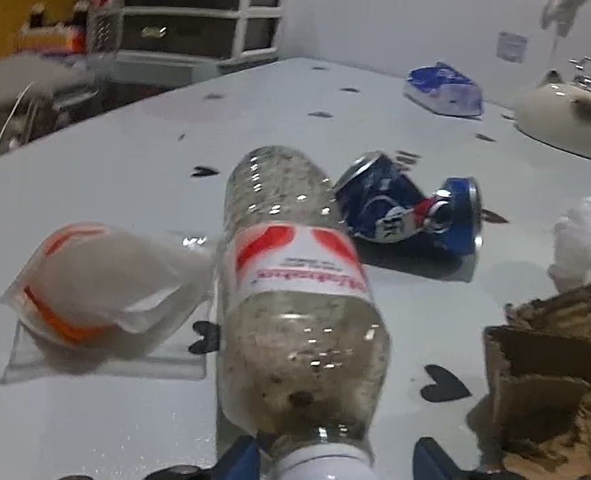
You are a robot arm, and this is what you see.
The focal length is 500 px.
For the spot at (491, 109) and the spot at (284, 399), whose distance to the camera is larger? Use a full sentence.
Between the spot at (491, 109) and the spot at (284, 399), the one lying at greater depth is the spot at (491, 109).
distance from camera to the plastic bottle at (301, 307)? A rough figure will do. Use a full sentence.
Looking through the camera, the plastic bottle at (301, 307) is about 0.17 metres away.
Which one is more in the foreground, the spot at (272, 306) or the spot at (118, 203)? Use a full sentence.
The nearer to the camera, of the spot at (272, 306) and the spot at (118, 203), is the spot at (272, 306).
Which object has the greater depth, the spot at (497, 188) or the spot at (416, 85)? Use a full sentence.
Between the spot at (497, 188) and the spot at (416, 85), the one lying at greater depth is the spot at (416, 85).
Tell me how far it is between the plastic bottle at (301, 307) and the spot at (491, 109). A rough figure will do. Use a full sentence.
The real-world distance between the plastic bottle at (301, 307) and the spot at (491, 109) is approximately 0.81 metres.
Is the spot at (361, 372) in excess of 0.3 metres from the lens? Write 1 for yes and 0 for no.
0
